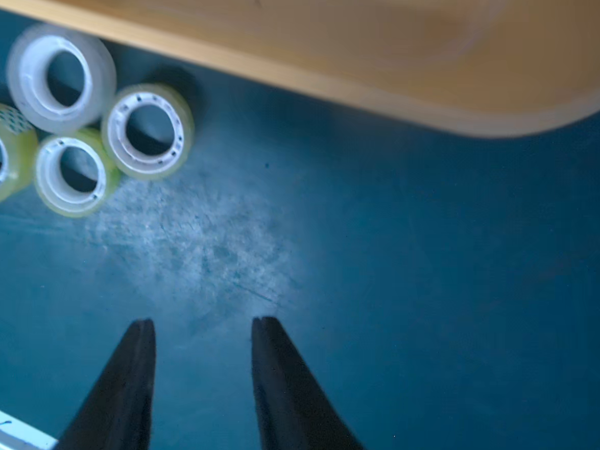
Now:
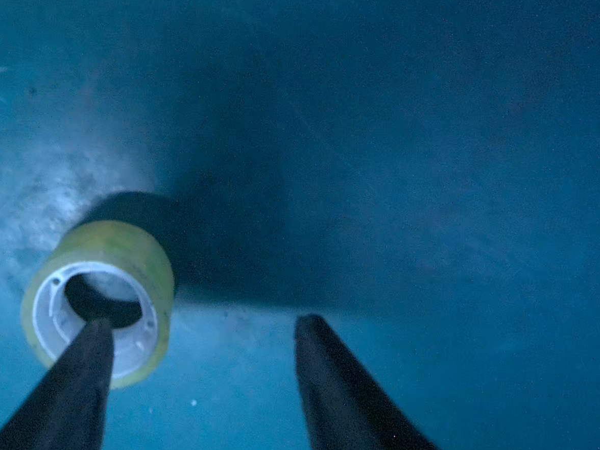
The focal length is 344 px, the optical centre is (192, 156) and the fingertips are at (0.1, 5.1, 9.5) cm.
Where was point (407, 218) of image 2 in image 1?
[447, 318]
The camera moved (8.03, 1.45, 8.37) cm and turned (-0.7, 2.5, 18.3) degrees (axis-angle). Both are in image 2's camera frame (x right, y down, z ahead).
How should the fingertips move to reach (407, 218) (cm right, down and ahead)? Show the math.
In image 1: (447, 318)
Lens distortion: small, but non-square pixels can throw off triangulation
Depth by eye: about 10.8 cm
Right of the camera: about 6.7 cm
Down from the camera: about 1.8 cm
Offset = (right, down, depth) - fingertips = (6.7, 1.8, 10.8) - (0.1, 5.1, 9.5) = (6.6, -3.3, 1.3) cm
Is that point where the fingertips would close? no
